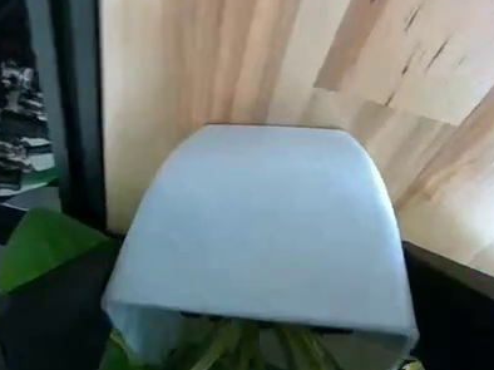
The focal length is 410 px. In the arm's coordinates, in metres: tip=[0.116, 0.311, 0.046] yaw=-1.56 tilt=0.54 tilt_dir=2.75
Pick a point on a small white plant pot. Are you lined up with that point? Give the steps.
Small white plant pot: at (261, 225)
Spot straight below the gripper: (268, 263)
Error right in the picture: about -0.003 m
Error up in the picture: about 0.021 m
Picture right, in the arm's axes = (cos(yaw), sin(yaw)) = (cos(-1.56), sin(-1.56)) = (0.011, -1.000)
Picture up, in the arm's axes = (-sin(yaw), cos(yaw)) = (1.000, 0.011)
Move = error right * picture right + error up * picture up = -0.003 * (0.011, -1.000) + 0.021 * (1.000, 0.011) = (0.021, 0.003) m
Target = tip + move = (0.116, 0.311) + (0.021, 0.003) = (0.137, 0.314) m
Length of the move = sqrt(0.021^2 + 0.003^2) = 0.021 m
Lined up (within 0.02 m)? 0.021 >= 0.02, so no
